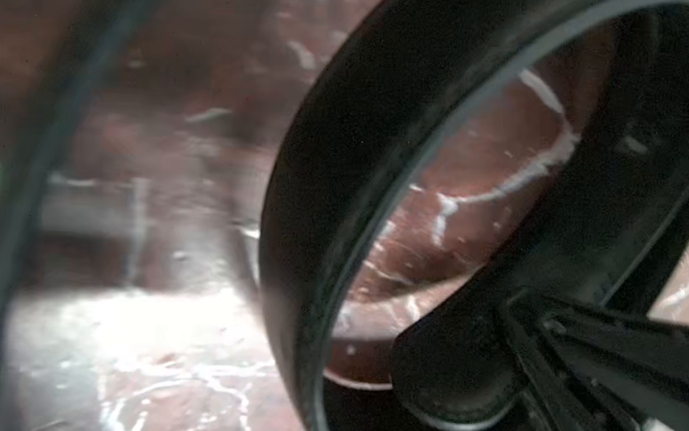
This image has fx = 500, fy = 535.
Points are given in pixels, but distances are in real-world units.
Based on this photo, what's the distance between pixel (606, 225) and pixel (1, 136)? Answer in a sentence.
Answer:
That's roughly 155 mm.
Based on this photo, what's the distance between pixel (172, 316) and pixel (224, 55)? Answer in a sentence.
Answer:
That's roughly 57 mm.
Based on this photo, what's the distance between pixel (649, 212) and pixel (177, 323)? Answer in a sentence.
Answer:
That's roughly 139 mm.
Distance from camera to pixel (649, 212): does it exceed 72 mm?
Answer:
Yes
